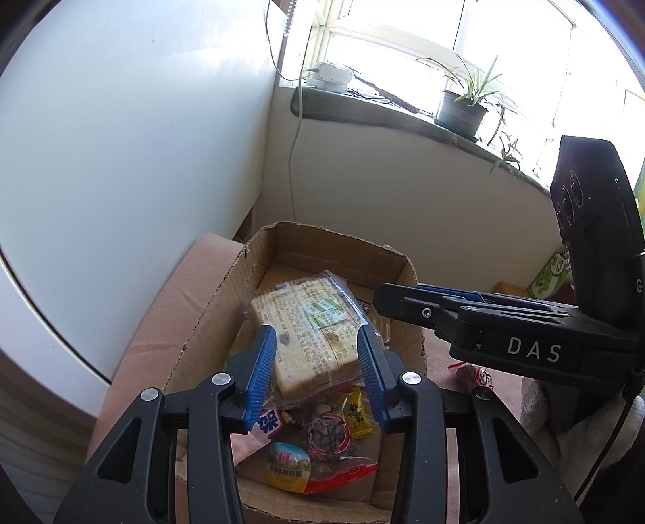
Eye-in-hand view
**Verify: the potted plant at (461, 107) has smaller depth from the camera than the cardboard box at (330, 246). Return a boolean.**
false

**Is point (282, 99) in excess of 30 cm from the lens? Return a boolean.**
true

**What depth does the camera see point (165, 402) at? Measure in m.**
around 0.062 m

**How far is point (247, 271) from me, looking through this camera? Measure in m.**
around 0.236 m

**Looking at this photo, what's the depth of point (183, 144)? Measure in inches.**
around 8.9 in

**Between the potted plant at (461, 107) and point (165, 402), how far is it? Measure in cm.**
around 75.7 cm

